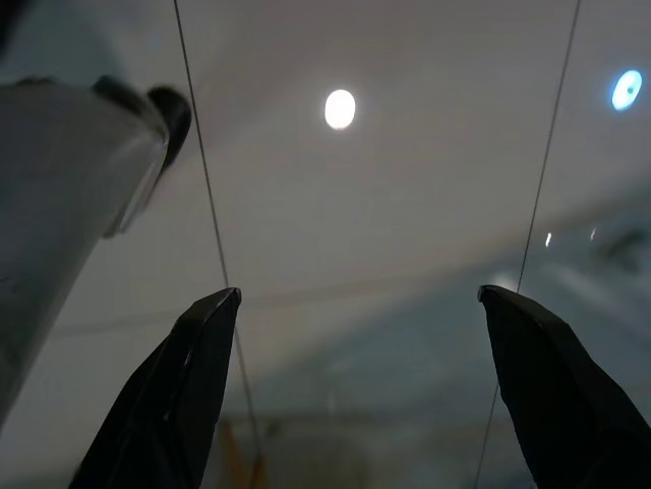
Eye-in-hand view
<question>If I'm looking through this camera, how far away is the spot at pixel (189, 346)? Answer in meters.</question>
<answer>0.08 meters</answer>
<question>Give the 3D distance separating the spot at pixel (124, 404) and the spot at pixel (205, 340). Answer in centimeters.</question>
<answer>2 centimeters</answer>
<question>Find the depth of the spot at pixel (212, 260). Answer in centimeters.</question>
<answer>69 centimeters</answer>
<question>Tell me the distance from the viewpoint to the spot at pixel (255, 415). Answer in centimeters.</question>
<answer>83 centimeters</answer>
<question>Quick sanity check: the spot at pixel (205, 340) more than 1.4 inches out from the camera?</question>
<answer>Yep</answer>
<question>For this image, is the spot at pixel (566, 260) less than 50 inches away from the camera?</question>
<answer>Yep</answer>
